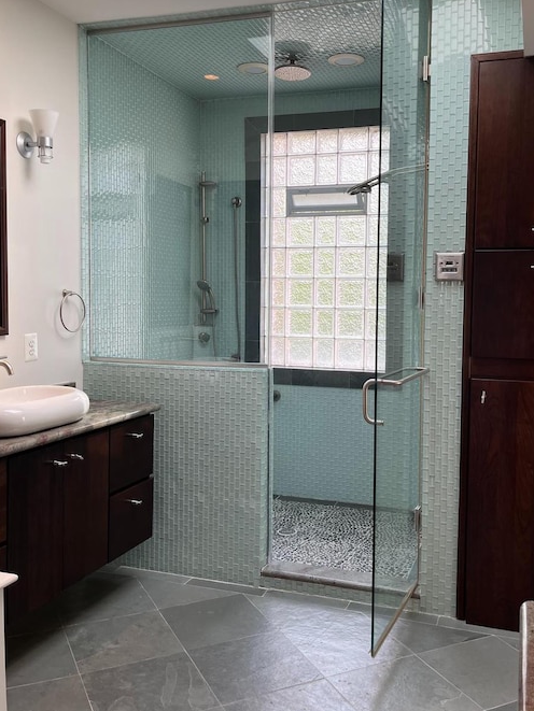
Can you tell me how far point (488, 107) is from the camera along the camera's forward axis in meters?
2.60

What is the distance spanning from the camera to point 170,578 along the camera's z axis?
3.25m

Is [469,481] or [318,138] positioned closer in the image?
[469,481]

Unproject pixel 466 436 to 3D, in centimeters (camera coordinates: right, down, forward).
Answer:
(80, 32, 274)

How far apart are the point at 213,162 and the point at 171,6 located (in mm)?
687

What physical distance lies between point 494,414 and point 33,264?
2.03 metres

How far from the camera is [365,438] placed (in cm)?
393

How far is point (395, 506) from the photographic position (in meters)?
2.61

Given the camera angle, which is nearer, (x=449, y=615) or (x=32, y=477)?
(x=32, y=477)

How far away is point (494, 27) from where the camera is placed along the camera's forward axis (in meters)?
2.59

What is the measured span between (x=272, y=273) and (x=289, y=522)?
1480 mm

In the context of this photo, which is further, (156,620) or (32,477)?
(156,620)

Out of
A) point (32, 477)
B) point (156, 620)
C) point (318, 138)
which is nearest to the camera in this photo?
point (32, 477)

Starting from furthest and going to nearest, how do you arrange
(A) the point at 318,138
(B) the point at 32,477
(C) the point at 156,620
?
(A) the point at 318,138
(C) the point at 156,620
(B) the point at 32,477

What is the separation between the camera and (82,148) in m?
3.29

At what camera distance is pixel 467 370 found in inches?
107

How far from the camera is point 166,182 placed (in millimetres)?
3261

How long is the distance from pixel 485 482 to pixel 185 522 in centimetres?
138

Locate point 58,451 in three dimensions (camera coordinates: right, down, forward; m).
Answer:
(-0.74, 0.34, 2.48)

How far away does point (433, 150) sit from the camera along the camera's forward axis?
2726 mm

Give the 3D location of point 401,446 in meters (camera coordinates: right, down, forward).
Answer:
(0.52, 0.35, 2.65)

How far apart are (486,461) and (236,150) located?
1.76m

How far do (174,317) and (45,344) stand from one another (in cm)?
59
